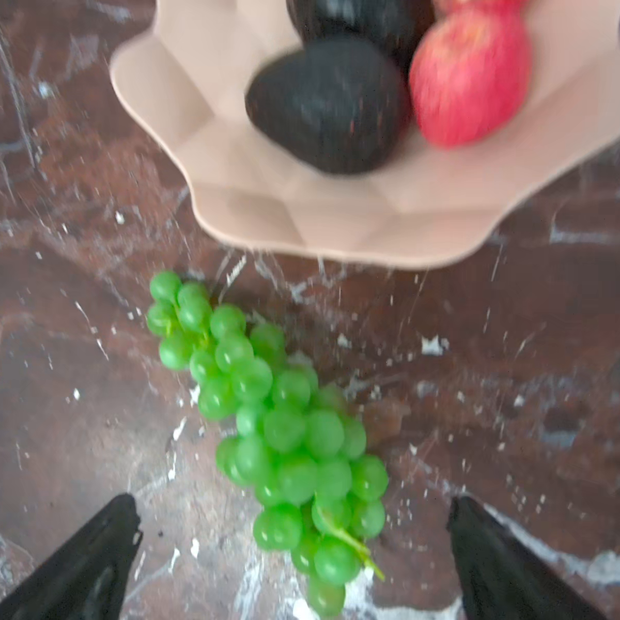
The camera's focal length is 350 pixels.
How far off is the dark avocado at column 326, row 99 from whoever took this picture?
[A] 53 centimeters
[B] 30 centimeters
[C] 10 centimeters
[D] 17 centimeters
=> [D] 17 centimeters
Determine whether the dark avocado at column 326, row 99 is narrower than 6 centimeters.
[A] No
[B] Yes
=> [A] No
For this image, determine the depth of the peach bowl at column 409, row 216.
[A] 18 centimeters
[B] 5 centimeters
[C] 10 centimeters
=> [A] 18 centimeters
